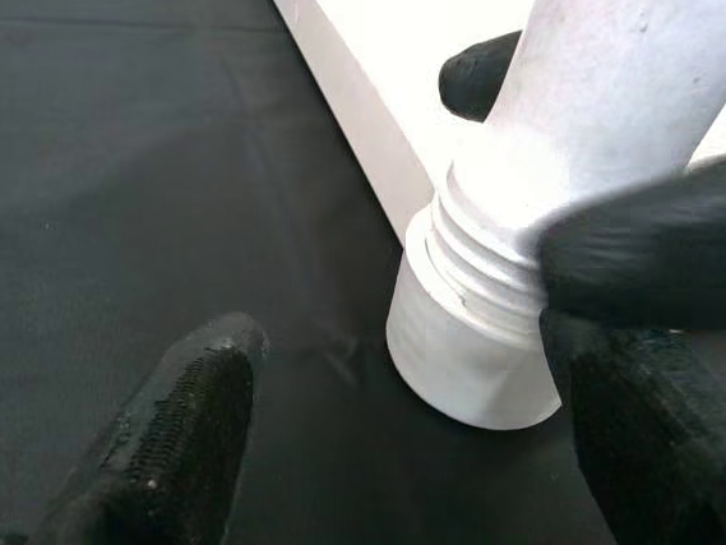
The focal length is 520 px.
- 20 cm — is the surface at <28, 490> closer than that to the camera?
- yes
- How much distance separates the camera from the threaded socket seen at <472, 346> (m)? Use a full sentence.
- Relative to the camera, the threaded socket seen at <472, 346> sits at a depth of 0.119 m.
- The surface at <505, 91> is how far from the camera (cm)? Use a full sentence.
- The surface at <505, 91> lies at roughly 9.7 cm from the camera.
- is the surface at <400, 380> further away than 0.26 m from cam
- no
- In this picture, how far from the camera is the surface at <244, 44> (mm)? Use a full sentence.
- The estimated depth of the surface at <244, 44> from the camera is 286 mm.
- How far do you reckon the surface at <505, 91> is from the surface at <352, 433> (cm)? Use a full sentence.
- The surface at <352, 433> lies at a distance from the surface at <505, 91> of about 9.6 cm.
